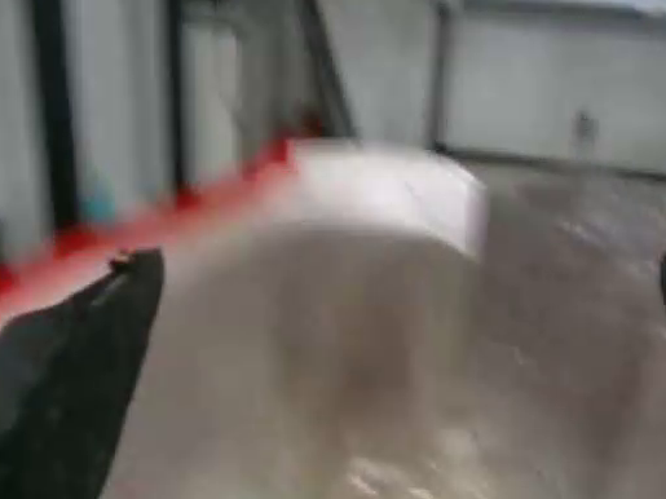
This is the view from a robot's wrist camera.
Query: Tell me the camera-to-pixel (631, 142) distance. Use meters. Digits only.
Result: 2.88
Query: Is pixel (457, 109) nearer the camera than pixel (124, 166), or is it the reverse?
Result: pixel (124, 166)
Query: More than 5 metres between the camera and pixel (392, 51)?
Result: no
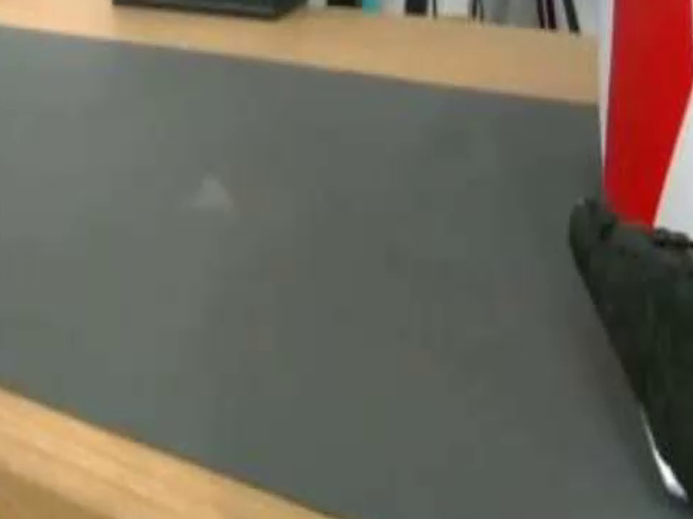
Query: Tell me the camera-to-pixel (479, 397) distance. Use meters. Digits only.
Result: 0.27
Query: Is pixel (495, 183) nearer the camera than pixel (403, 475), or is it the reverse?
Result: pixel (403, 475)
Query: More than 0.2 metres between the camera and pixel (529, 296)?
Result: yes
